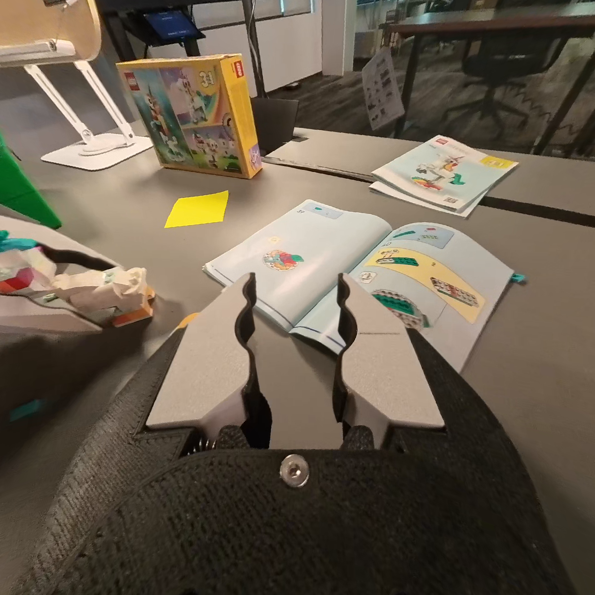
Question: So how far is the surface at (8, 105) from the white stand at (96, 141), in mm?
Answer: About 2358 millimeters.

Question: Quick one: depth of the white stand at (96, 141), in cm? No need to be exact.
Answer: About 58 centimeters.

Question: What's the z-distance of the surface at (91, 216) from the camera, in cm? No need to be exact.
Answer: About 37 centimeters.

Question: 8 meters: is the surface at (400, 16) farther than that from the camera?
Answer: No.

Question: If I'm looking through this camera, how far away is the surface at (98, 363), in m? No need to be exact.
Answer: About 0.20 meters.

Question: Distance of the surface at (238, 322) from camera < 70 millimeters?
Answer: No.

